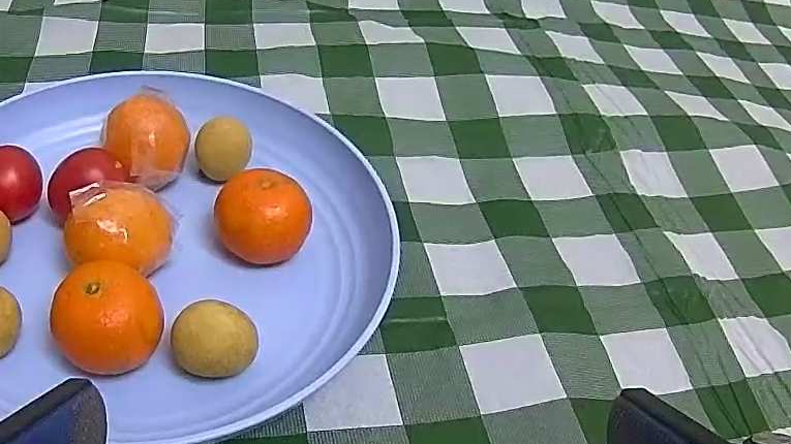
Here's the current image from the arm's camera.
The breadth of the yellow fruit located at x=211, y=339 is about 29 mm.
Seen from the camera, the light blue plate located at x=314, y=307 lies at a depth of 282 mm.
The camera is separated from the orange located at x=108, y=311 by 236 mm.
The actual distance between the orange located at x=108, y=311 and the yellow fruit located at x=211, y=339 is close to 35 mm.
